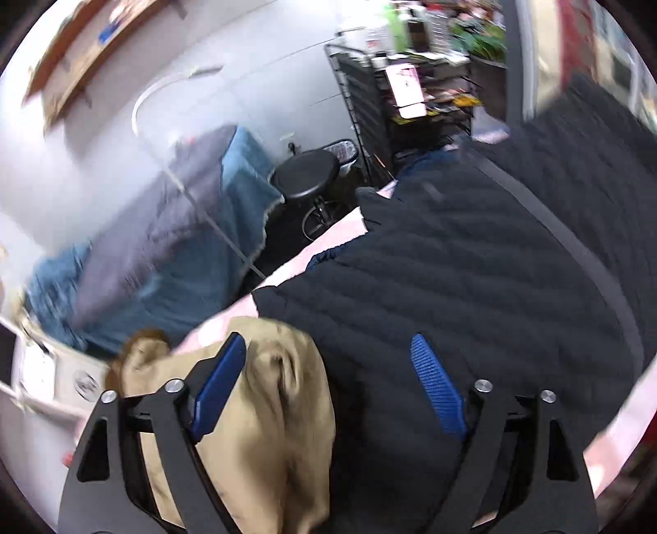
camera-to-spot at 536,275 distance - 0.126 m
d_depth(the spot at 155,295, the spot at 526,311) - 0.707 m
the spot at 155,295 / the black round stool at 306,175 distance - 0.806 m
